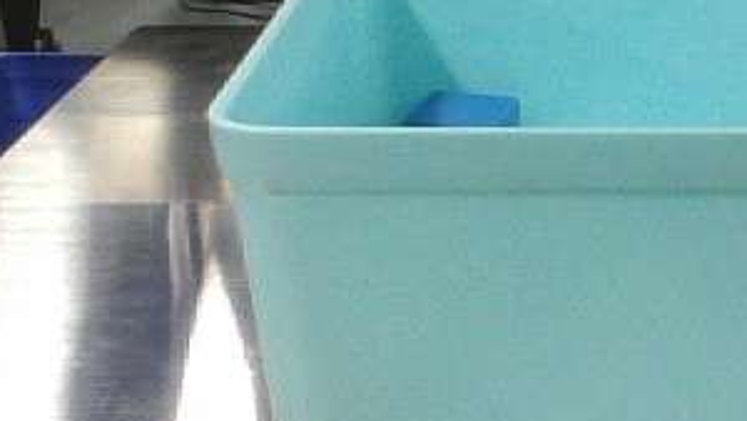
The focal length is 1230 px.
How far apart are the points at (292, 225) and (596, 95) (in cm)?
24.8
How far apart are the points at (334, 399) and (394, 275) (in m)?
0.035
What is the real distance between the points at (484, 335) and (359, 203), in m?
0.042
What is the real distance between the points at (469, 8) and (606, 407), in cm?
23.7
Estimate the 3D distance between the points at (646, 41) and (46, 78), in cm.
117.7
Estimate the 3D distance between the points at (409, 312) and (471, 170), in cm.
3.8
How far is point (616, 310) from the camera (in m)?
0.270
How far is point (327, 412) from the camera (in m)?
0.281
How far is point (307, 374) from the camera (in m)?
0.277
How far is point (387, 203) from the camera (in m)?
0.257
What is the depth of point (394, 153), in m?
0.250
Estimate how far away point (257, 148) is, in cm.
25.0
